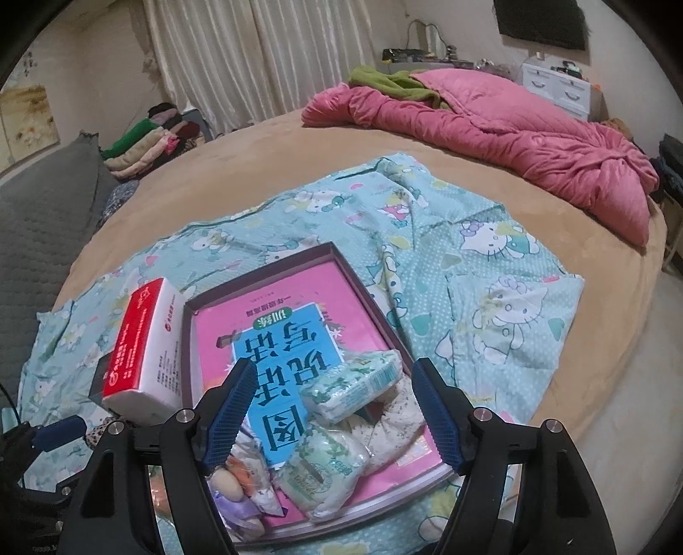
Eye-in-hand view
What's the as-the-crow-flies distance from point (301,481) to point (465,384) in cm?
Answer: 16.8 cm
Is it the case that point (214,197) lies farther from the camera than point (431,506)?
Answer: Yes
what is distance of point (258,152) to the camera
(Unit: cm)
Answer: 85.6 cm
